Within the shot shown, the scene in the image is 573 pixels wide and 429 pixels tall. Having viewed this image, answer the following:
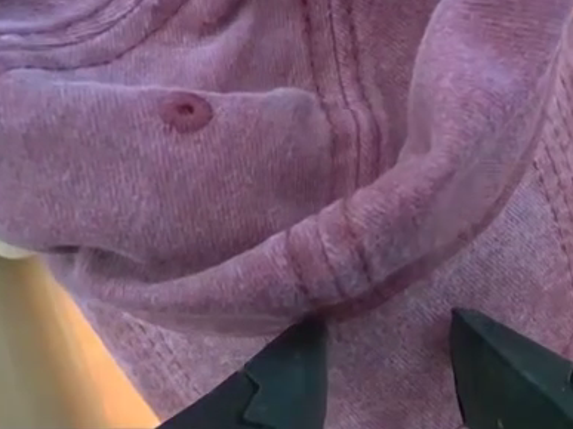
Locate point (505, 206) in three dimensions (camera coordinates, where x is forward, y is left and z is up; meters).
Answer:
(0.111, -0.053, 0.002)

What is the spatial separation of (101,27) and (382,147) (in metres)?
0.079

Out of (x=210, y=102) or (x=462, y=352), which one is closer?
(x=462, y=352)

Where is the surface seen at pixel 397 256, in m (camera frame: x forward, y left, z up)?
(0.099, -0.024, -0.009)

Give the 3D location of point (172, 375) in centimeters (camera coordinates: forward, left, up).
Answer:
(12.3, 2.8, -4.0)

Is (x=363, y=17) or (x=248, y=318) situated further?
(x=363, y=17)

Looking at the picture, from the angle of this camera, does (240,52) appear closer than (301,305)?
No

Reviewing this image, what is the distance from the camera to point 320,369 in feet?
0.278

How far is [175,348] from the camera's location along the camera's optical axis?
0.121 metres

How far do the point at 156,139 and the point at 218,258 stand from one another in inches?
1.20

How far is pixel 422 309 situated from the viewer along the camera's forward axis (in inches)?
4.29

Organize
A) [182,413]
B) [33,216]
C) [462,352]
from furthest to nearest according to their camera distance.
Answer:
[33,216] → [462,352] → [182,413]

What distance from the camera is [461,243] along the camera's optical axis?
0.355 ft

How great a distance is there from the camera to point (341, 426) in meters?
0.107

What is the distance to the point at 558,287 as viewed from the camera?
4.41 inches

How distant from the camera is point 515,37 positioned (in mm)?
98

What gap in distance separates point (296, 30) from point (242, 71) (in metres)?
0.018

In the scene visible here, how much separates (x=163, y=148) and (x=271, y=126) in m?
0.025

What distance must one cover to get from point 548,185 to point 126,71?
0.364 ft

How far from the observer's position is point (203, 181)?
0.113 meters

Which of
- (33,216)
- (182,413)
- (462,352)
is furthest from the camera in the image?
(33,216)

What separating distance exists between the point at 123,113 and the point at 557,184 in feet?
0.346

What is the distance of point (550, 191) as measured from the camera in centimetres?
11.2
